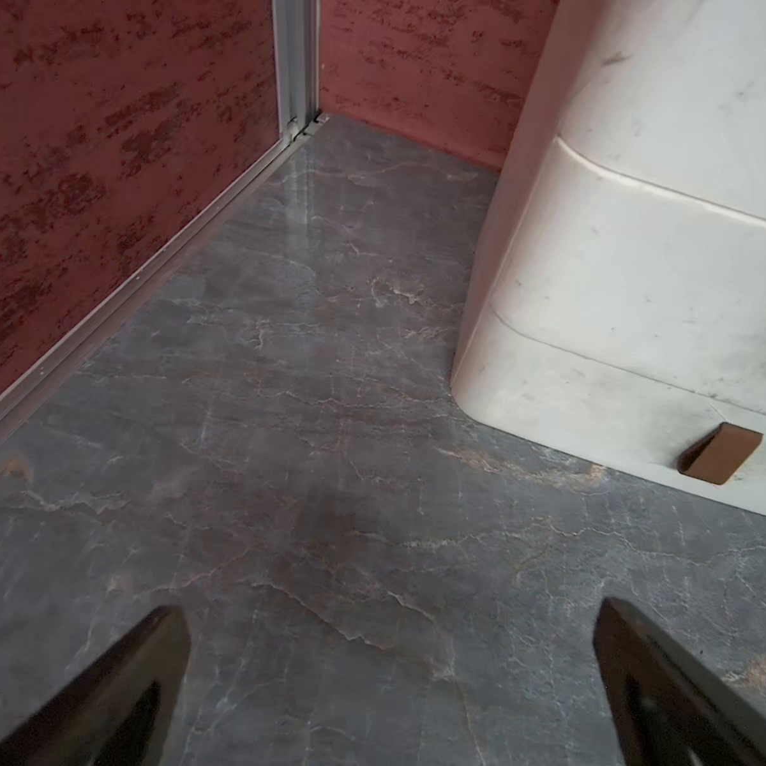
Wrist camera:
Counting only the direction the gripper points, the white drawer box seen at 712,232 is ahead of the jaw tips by 3.5 in.
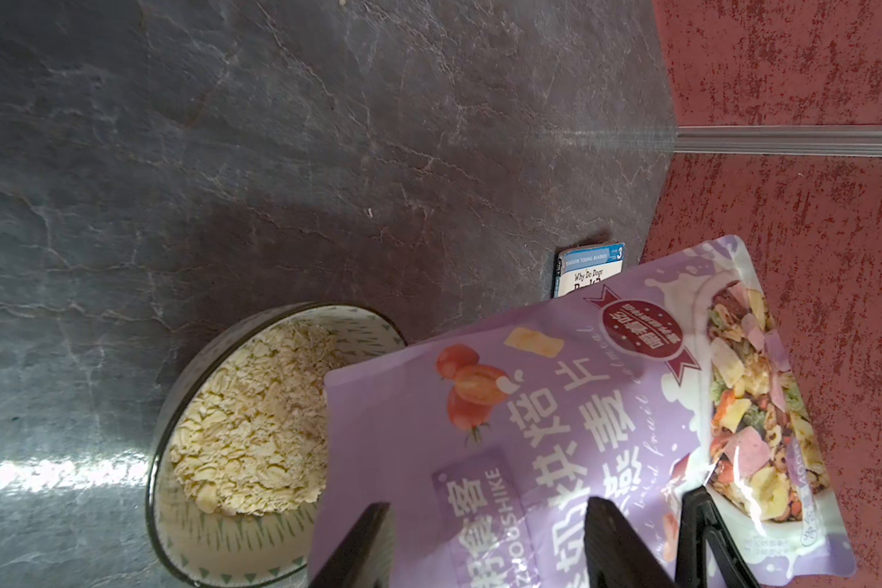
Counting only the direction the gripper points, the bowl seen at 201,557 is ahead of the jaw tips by 1.2 in.
